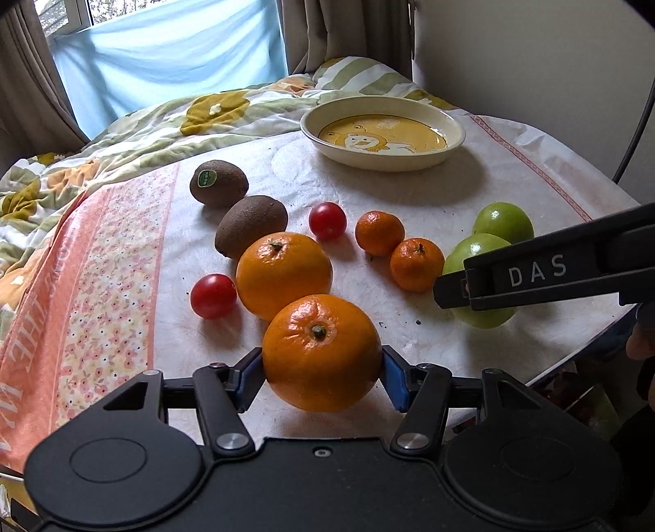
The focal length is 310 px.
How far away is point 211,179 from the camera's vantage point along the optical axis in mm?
265

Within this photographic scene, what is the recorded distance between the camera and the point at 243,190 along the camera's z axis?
0.280 meters

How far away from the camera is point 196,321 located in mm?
210

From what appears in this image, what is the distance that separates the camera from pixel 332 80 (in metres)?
1.018

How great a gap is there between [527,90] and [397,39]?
743 mm

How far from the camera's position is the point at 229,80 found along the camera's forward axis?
1231mm

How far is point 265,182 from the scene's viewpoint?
313mm

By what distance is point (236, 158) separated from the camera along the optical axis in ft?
1.166

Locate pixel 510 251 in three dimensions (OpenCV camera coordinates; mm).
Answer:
(58, -10, 82)

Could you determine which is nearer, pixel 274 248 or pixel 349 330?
pixel 349 330

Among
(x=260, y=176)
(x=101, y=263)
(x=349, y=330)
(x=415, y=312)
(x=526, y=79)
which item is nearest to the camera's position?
(x=349, y=330)

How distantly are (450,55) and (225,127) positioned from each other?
0.953 metres

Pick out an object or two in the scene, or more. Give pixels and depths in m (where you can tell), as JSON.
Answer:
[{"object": "cream bowl", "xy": [450, 145]}, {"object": "flowered duvet", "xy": [164, 123], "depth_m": 0.896}]

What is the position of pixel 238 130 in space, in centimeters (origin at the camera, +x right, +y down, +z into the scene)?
(-24.9, -45.4, 79.5)

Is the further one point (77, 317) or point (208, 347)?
point (77, 317)

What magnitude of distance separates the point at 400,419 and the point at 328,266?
0.102 m

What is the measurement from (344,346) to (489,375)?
2.31 inches

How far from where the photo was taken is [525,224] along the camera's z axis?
18.8cm
